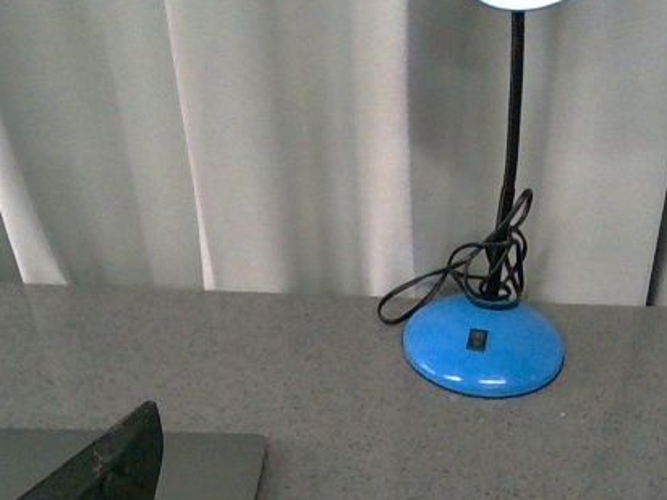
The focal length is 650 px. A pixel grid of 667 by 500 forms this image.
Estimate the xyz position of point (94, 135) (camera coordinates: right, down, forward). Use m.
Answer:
(-0.227, -0.109, 0.629)

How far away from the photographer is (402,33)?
51.3 centimetres

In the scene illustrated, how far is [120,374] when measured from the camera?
21.43 inches

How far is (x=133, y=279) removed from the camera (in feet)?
2.315

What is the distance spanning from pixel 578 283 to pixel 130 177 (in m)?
0.453

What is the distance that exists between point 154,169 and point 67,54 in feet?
0.409

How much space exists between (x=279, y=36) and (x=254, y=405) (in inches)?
12.07

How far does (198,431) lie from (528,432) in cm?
24.7

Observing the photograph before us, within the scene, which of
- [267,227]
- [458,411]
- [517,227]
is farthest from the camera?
[267,227]

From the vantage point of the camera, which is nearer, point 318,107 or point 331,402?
point 331,402

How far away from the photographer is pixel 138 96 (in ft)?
1.978

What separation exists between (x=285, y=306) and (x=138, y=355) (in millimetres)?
144

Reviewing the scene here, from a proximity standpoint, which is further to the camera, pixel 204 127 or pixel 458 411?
pixel 204 127

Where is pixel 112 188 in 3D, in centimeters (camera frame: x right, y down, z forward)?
(-22.0, -6.1, 65.6)

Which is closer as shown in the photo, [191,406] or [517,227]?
[191,406]

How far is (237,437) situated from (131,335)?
0.601ft

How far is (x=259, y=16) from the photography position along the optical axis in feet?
1.767

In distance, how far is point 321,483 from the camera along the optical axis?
0.433m

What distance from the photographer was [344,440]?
46.7cm

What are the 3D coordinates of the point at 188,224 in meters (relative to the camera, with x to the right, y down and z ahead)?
(-0.145, -0.025, 0.655)

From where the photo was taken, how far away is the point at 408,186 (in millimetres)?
576

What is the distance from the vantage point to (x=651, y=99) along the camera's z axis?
51.6 centimetres

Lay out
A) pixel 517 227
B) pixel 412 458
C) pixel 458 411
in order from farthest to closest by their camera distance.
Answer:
pixel 517 227, pixel 458 411, pixel 412 458
